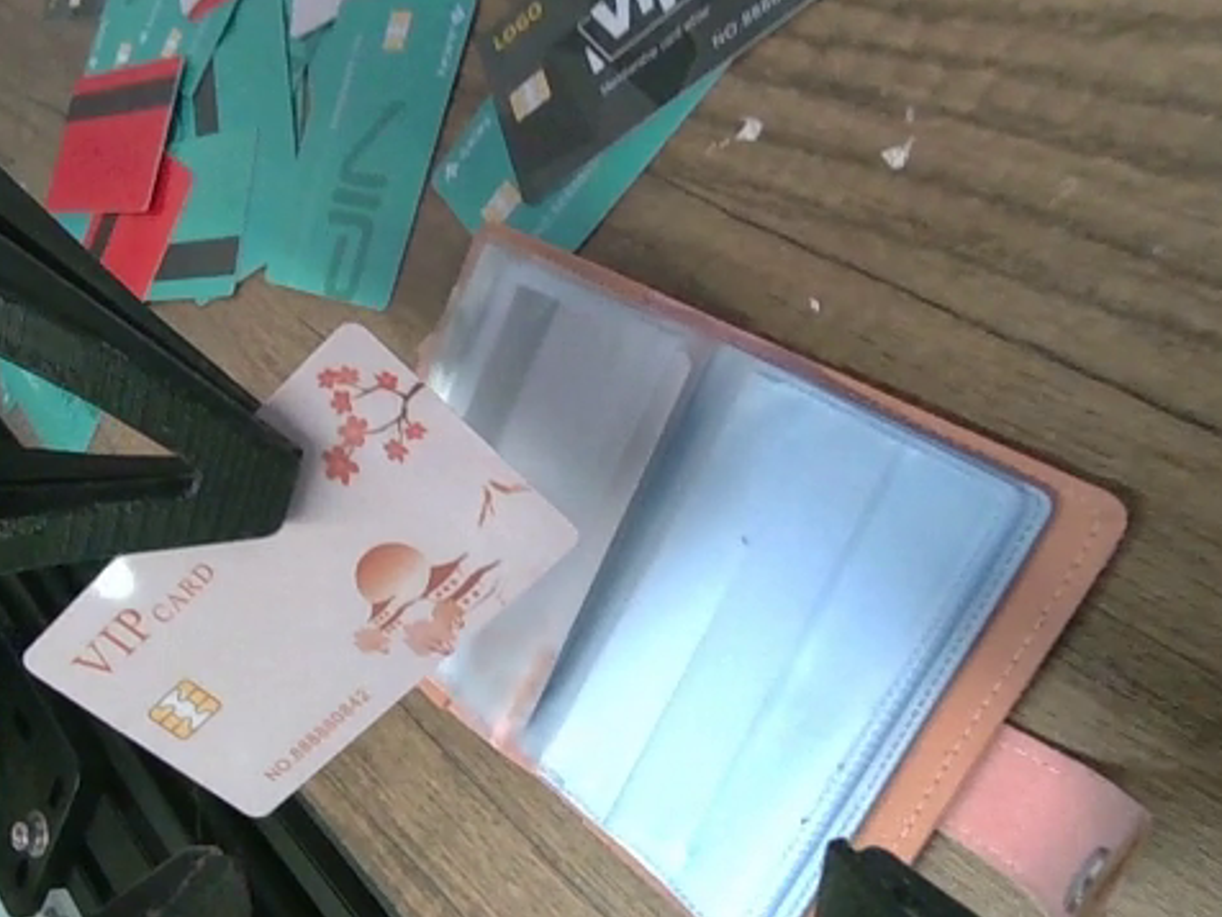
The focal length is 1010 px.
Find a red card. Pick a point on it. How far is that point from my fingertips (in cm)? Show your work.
Where the fingertips would meet: pixel (532, 908), depth ≈ 9.5 cm
Red card: pixel (119, 116), depth ≈ 36.6 cm
Ahead = object depth - fingertip depth = 36.6 - 9.5 = 27.1 cm
Right of the fingertips ≈ -14.8 cm
Down from the fingertips ≈ -19.3 cm
Straight-line distance = √(ahead² + right² + down²) = √(27.1² + (-14.8)² + (-19.3)²) = 36.4 cm
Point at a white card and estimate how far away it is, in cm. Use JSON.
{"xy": [245, 661], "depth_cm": 17.5}
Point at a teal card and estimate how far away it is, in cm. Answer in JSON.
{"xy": [399, 44], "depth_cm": 27.6}
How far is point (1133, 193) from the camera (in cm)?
16.2
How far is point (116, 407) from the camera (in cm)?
14.2
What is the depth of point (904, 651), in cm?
16.9
